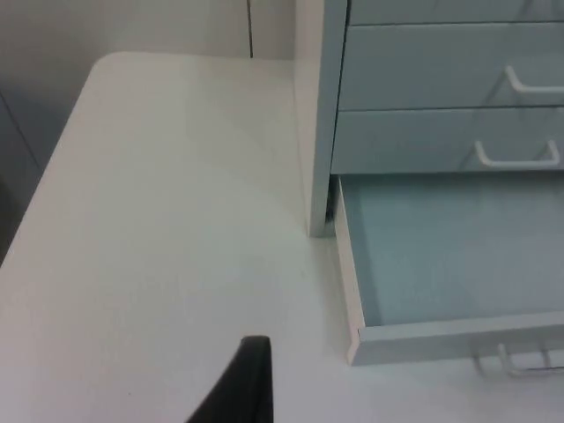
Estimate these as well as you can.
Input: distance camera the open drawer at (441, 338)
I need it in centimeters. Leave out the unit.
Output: 43.8
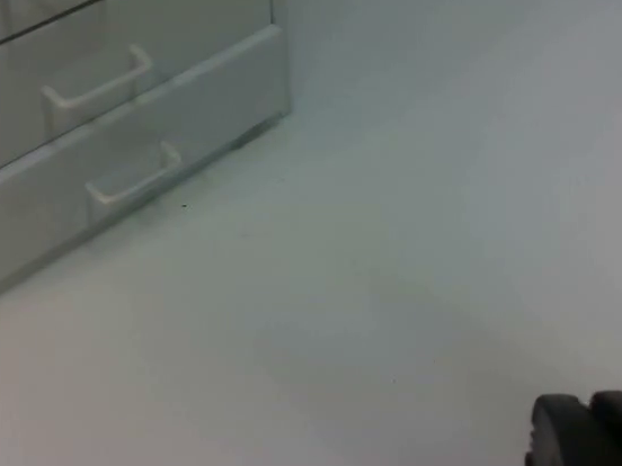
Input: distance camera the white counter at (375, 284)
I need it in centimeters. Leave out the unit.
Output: 49.3
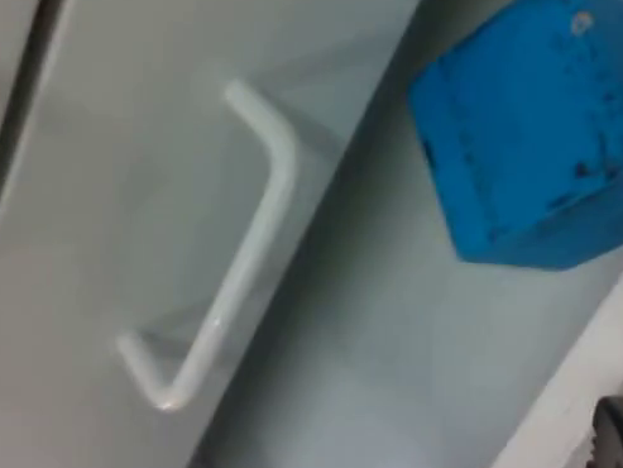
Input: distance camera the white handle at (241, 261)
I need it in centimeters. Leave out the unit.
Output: 16.5
